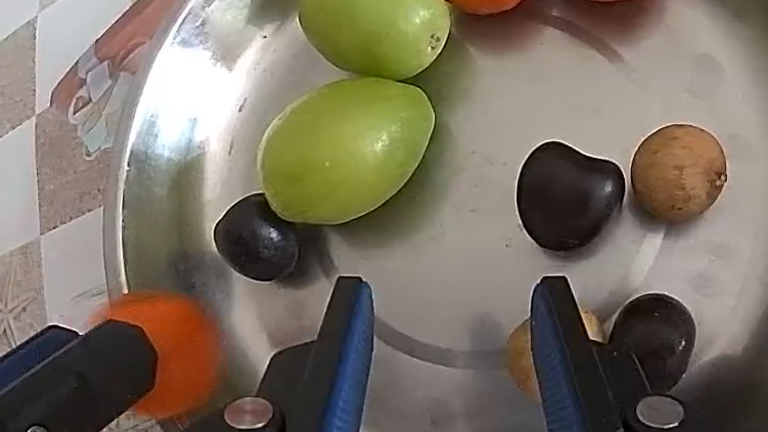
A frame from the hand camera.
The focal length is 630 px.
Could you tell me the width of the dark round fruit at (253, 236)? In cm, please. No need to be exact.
around 3 centimeters
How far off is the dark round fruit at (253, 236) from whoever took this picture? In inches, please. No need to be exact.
around 7 inches
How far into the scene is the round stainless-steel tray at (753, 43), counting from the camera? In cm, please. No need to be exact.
around 17 centimeters
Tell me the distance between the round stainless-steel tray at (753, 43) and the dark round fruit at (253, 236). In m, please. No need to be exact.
around 0.16 meters
